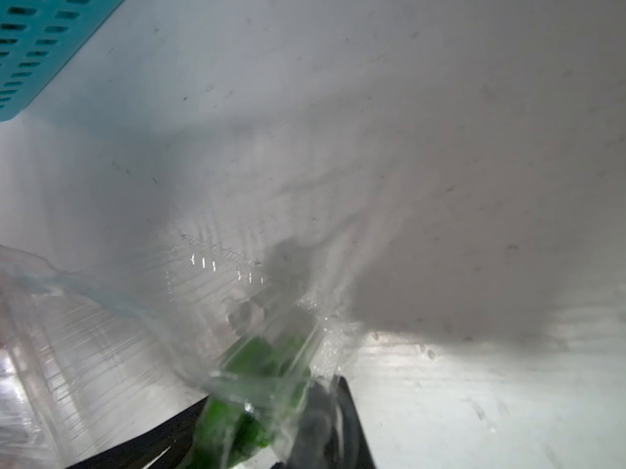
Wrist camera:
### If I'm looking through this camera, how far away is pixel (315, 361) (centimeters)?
Depth: 12.5 centimeters.

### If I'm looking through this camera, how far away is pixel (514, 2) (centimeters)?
Depth: 6.3 centimeters.

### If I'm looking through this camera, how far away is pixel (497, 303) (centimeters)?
Depth: 8.3 centimeters.

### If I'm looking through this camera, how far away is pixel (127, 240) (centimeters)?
Depth: 16.9 centimeters.

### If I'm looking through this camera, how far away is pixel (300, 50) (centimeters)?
Depth: 9.0 centimeters.

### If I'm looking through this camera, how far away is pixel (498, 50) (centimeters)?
Depth: 6.6 centimeters.

